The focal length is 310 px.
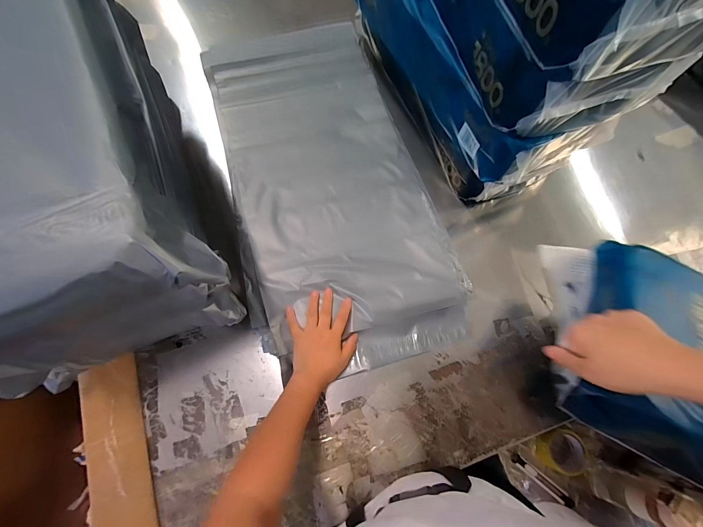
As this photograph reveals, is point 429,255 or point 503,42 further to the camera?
point 429,255

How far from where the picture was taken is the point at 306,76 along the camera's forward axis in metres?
0.71

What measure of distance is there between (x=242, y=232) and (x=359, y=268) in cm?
23.6

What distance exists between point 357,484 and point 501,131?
0.58m

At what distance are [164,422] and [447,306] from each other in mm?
516

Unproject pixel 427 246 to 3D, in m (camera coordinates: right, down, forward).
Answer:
(0.146, -0.032, 0.598)

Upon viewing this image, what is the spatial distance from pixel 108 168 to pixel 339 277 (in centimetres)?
37.2

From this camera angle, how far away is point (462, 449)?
0.51 metres

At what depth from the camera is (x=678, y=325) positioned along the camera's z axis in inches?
14.24

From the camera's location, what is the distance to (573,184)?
1.47 metres

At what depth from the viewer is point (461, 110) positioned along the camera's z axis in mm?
514

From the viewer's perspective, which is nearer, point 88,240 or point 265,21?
point 88,240

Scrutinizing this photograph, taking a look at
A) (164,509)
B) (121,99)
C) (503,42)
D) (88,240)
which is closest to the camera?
(88,240)

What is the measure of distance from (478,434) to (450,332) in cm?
16.9

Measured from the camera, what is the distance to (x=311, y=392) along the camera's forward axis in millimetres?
462

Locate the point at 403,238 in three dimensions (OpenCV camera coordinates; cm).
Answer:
(10.0, -4.8, 60.6)

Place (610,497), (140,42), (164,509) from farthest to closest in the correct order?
(610,497) > (140,42) > (164,509)

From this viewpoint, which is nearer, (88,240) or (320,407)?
(88,240)

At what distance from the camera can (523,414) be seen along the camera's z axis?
1.720ft

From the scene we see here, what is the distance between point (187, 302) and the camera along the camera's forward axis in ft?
1.33

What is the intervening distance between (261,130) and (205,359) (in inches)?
18.59

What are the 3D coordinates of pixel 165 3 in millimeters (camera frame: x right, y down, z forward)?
(-460, -645, 784)

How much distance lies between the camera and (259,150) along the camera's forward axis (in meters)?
0.66
